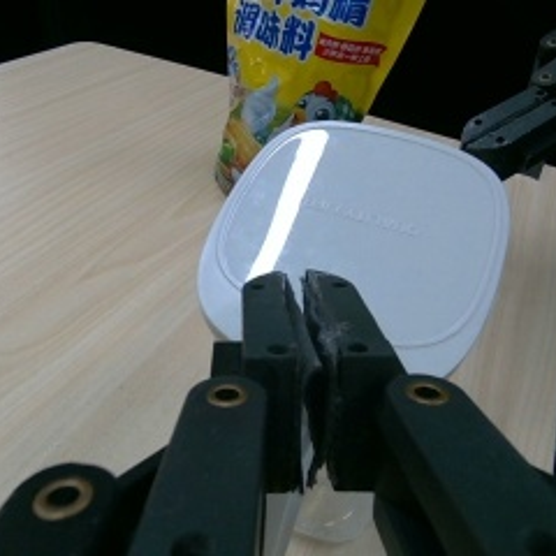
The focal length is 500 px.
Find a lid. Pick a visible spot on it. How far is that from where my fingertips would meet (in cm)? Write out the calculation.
Where the fingertips would meet: at (297, 311), depth ≈ 11.4 cm
Lid: at (362, 202), depth ≈ 16.0 cm
Forward = object depth - fingertip depth = 16.0 - 11.4 = 4.6 cm
Right of the fingertips ≈ 2.5 cm
Down from the fingertips ≈ -3.2 cm
Distance = sqrt(forward^2 + right^2 + down^2) = sqrt(4.6^2 + 2.5^2 + (-3.2)^2) = 6.1 cm
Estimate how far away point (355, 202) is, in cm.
16.1
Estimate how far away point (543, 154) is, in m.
0.192
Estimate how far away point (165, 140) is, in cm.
44.0
